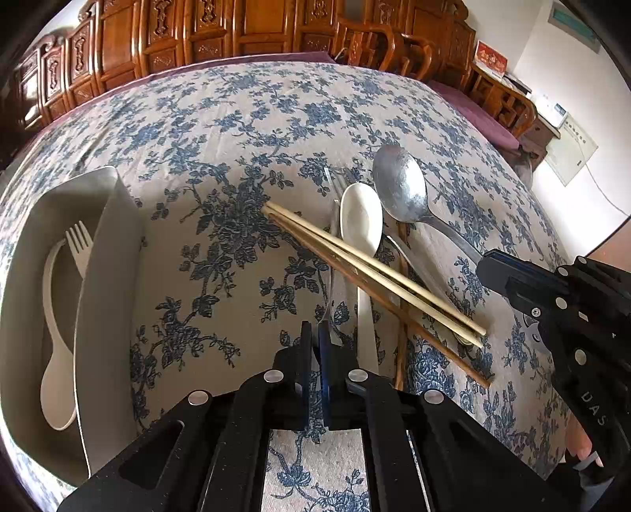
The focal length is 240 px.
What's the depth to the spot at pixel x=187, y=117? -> Roughly 24.0 cm.
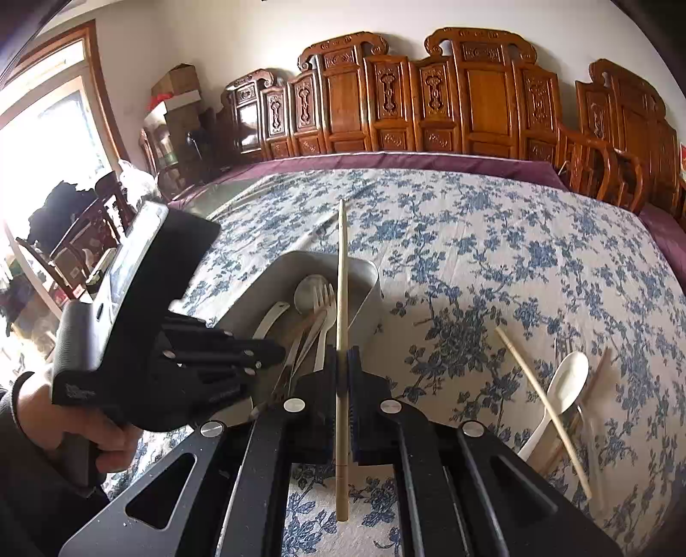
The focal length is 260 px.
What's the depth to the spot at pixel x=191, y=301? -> Roughly 35.7 cm.
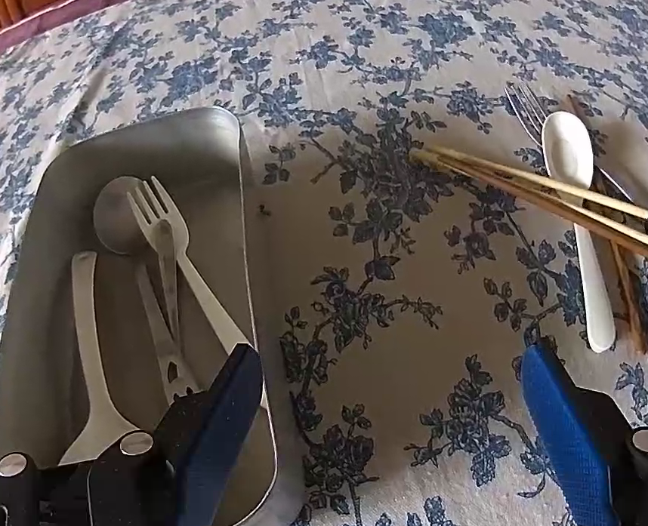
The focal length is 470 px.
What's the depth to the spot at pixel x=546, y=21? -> Roughly 37.3 cm.
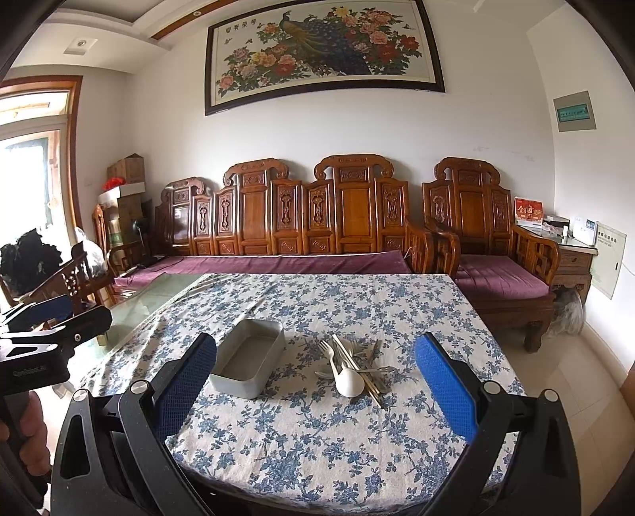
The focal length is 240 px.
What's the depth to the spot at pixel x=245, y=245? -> Roughly 172.4 cm.
